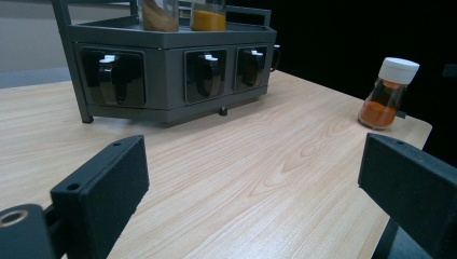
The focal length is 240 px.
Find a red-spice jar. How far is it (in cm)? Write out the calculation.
Position in the image: (399, 69)
Edges: (370, 127), (403, 59)
Span in the image = √((403 - 370)² + (127 - 59)²) = 76 px
Physical span ≈ 14.3 cm
Distance = focal length · physical span / span in the image = 240 · 14.3 / 76 = 45.2 cm
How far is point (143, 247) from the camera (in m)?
0.210
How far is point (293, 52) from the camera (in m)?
1.237
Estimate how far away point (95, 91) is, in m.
0.351
